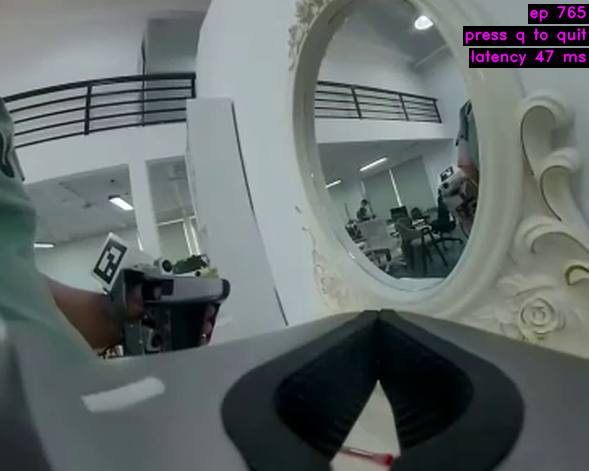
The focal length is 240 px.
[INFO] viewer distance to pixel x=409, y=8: 0.24 metres
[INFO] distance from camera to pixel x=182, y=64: 3.51 metres
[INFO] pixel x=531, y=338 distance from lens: 0.21 metres
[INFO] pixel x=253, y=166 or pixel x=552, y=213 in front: Pixel x=552, y=213
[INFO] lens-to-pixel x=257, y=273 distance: 1.33 metres
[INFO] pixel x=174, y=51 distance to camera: 3.47 metres
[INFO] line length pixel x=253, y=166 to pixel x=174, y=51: 3.99 metres
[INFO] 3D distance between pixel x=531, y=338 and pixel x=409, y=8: 0.49 metres
